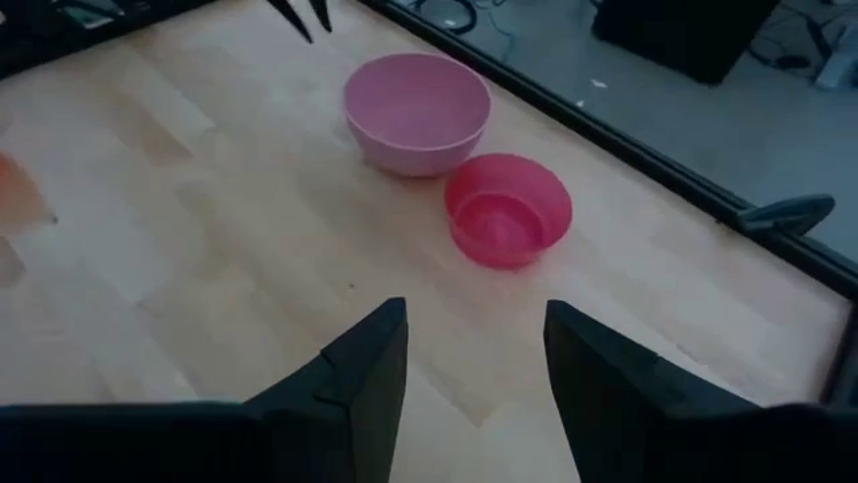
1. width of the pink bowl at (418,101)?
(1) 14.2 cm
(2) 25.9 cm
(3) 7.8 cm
1
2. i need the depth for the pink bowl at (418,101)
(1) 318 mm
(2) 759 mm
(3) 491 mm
3
